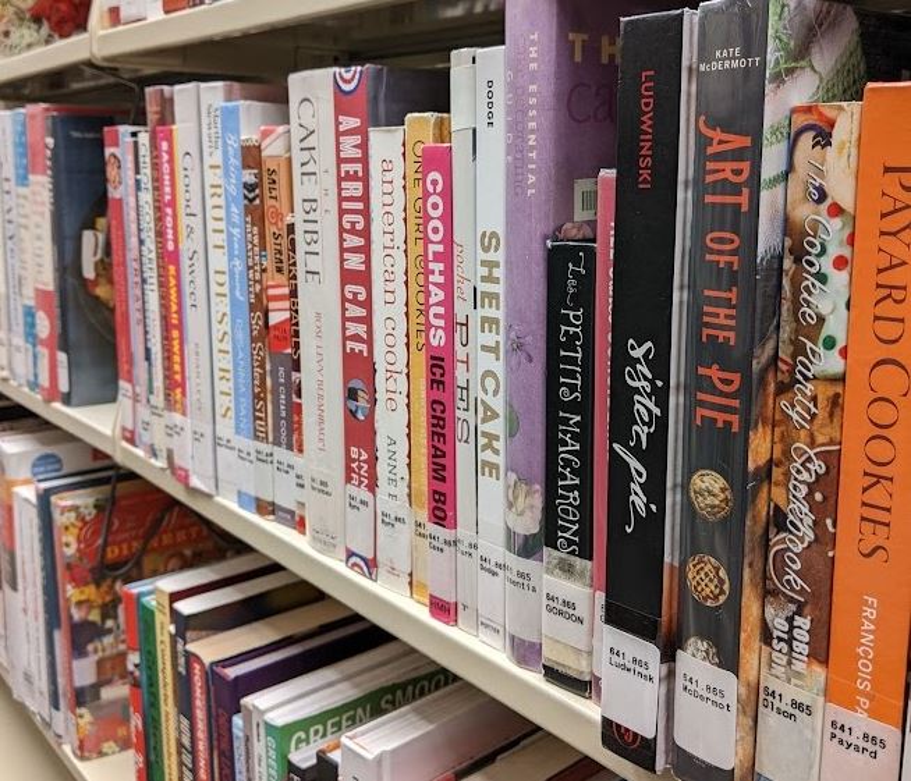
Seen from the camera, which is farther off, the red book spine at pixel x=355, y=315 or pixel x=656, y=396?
The red book spine at pixel x=355, y=315.
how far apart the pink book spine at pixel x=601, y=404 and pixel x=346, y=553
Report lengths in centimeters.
20.9 cm.
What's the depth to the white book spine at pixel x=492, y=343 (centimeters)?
63.0 cm.
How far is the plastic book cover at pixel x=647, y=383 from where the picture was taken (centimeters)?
55.5 cm.
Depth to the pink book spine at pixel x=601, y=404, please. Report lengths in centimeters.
58.2 cm.
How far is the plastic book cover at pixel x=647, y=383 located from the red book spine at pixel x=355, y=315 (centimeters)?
19.6 cm.
